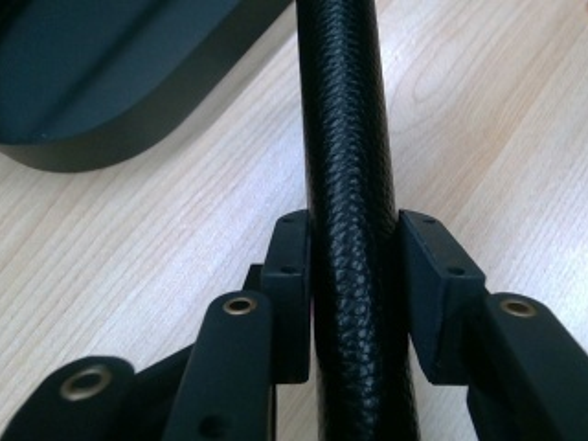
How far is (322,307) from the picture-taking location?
9.0 cm

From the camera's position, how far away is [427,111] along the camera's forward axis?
0.190 m

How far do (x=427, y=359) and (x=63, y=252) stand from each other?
0.185 m

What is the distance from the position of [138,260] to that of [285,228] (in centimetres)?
12.1

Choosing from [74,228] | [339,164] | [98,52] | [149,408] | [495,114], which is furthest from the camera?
[98,52]

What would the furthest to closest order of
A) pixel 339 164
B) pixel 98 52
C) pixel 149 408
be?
pixel 98 52 > pixel 339 164 > pixel 149 408

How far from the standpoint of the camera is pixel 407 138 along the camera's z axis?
18.8 cm

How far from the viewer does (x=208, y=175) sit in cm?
20.0

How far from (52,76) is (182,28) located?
0.080 meters

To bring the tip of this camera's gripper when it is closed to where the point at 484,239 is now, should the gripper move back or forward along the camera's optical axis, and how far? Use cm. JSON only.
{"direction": "forward", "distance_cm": 5.4}

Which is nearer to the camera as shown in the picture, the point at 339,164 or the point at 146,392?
the point at 146,392

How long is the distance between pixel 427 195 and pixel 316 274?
103 millimetres

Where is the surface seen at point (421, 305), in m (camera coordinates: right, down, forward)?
(0.027, 0.018, 0.082)

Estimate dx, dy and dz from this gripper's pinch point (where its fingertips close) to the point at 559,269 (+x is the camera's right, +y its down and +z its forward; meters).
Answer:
(0.094, 0.013, 0.045)

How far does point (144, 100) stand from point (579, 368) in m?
0.186

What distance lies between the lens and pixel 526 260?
161mm

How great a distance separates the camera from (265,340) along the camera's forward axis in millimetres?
63

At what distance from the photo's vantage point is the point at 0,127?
0.230 m

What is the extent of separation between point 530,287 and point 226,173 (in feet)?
0.476

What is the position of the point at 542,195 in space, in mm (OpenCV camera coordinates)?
(109, -11, 168)

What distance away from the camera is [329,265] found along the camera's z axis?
0.092 m

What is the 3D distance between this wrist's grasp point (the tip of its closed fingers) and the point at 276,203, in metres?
0.082

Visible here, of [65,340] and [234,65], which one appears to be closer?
[65,340]

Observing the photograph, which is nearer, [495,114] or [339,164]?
[339,164]

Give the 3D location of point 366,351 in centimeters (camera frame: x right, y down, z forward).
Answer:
(1.5, 2.8, 8.4)

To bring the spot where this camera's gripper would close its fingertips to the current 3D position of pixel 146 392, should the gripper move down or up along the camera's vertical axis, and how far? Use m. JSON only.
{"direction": "down", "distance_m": 0.020}

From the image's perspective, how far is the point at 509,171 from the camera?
17.4cm
